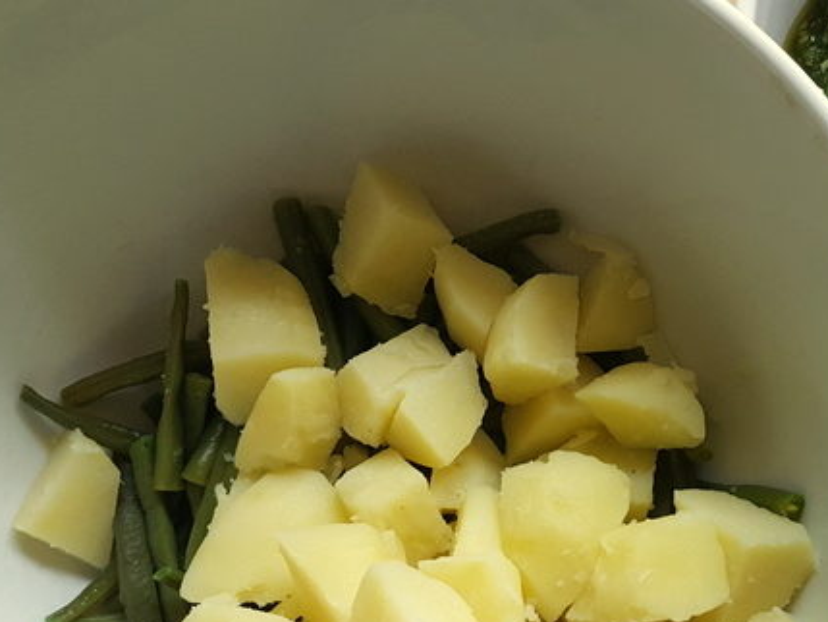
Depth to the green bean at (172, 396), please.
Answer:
~43.5 centimetres
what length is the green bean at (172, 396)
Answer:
~4.7 centimetres
